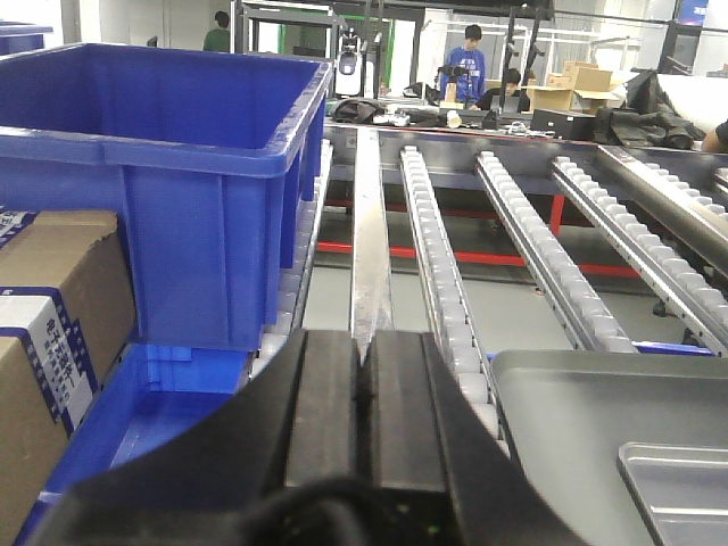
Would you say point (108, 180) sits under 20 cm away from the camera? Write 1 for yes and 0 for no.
0
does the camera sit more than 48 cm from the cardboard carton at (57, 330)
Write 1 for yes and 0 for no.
0
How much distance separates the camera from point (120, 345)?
41.9 cm
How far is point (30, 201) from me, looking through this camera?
39.2 cm
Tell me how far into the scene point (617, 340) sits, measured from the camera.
53.8 cm
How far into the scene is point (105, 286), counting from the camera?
38.1 cm
